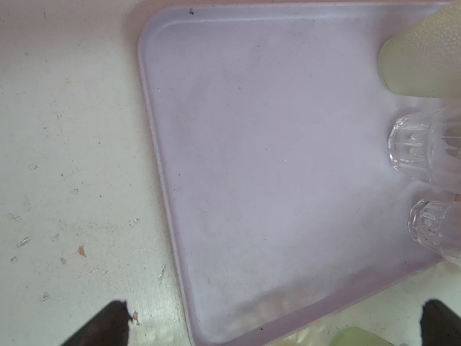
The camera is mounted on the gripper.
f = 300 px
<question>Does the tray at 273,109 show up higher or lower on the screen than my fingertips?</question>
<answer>higher</answer>
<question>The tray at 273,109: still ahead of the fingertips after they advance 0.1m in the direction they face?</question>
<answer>yes</answer>
